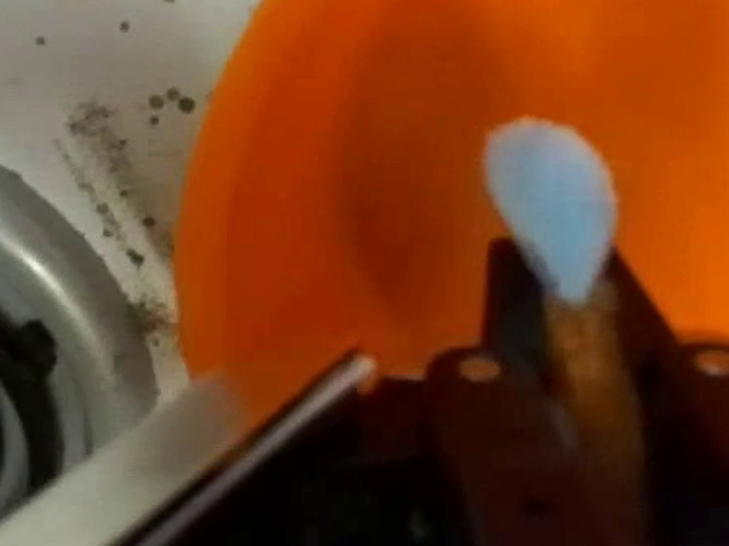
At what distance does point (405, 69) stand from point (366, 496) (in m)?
0.085

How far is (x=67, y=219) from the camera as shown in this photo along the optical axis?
22.9 centimetres

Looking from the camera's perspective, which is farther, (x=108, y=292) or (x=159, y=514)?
(x=108, y=292)

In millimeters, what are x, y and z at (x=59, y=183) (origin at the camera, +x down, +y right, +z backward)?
(-17, -58, -225)

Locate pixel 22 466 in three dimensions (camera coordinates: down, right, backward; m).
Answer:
(0.039, -0.070, -0.247)

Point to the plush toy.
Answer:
(555, 199)

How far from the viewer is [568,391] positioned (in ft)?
0.428

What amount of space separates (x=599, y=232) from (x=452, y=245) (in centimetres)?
4.8

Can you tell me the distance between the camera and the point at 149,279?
0.770 ft

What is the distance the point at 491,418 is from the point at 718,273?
0.321ft

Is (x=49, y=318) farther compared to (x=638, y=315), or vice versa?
(x=49, y=318)

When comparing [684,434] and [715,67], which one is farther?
[715,67]

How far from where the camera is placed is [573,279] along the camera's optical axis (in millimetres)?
151

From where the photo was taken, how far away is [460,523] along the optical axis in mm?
102

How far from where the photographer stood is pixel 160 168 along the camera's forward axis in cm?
22.1

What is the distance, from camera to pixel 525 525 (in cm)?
9.6

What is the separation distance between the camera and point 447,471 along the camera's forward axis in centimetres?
10.9
